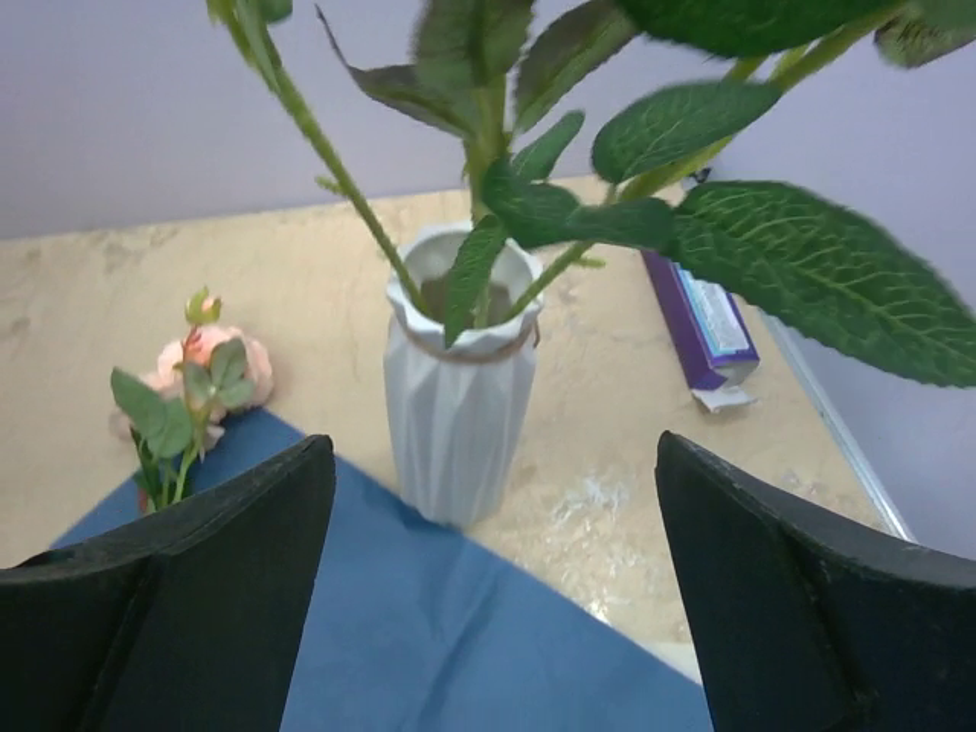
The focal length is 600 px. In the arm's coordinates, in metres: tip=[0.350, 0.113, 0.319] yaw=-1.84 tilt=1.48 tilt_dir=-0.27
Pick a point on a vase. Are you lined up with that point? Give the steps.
Vase: pixel (455, 404)
Spot straight below the gripper: (472, 659)
Offset right in the image ≈ -0.015 m
Offset up in the image ≈ 0.083 m
Image right, in the arm's axes = (cos(yaw), sin(yaw)) = (cos(-1.84), sin(-1.84)) = (-0.266, -0.964)
Image up, in the arm's axes = (-sin(yaw), cos(yaw)) = (0.964, -0.266)
Move = offset right × image right + offset up × image up = -0.015 × (-0.266, -0.964) + 0.083 × (0.964, -0.266) = (0.084, -0.008) m
Target = tip + move = (0.350, 0.113) + (0.084, -0.008) = (0.434, 0.105) m
Length of the move = √(0.084² + (-0.008)²) = 0.084 m
Lined up (within 0.02 m)? 0.084 ≥ 0.02, so no
